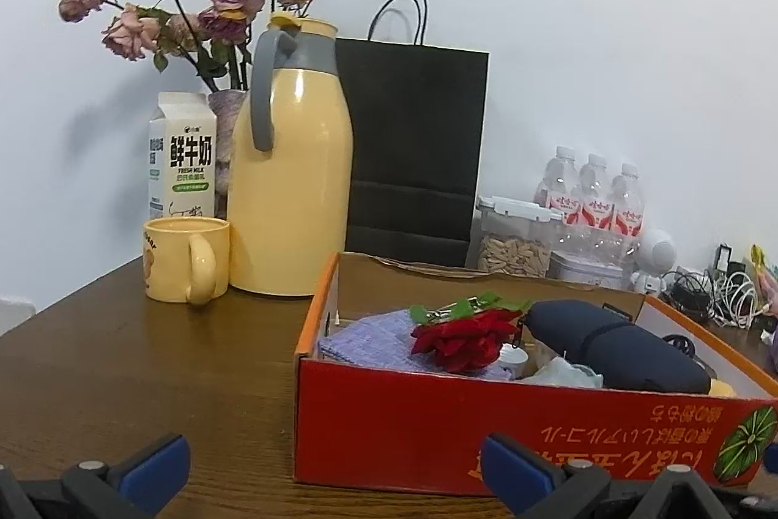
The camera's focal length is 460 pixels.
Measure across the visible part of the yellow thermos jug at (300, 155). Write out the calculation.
Actual span ≈ 13.0 cm
Edges: (232, 150), (351, 160)
Span in the image = √((351 - 232)² + (160 - 150)²) = 119 px
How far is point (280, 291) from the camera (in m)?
0.490
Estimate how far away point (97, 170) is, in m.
0.711
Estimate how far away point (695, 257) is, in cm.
67.1
